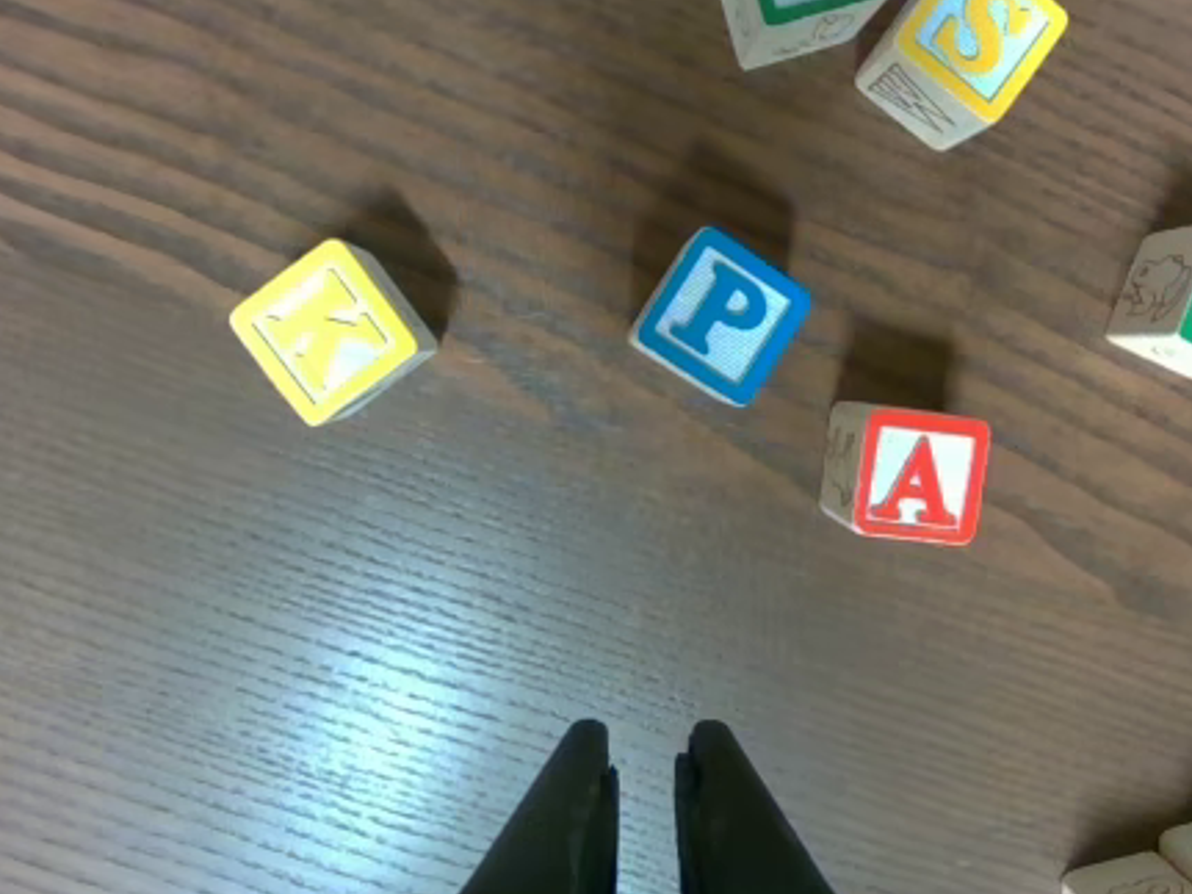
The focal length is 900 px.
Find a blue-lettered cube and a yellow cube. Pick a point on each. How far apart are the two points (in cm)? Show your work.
Blue-lettered cube: at (723, 316), depth ≈ 19.8 cm
Yellow cube: at (330, 327), depth ≈ 19.3 cm
Offset across the image ≈ 8.5 cm
Depth offset = 19.8 − 19.3 = 0.5 cm
Distance = √(offset across the image² + depth offset²) = √(8.5² + 0.5²) = 8.5 cm
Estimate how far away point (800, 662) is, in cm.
24.0
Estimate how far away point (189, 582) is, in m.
0.227
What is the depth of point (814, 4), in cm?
19.2
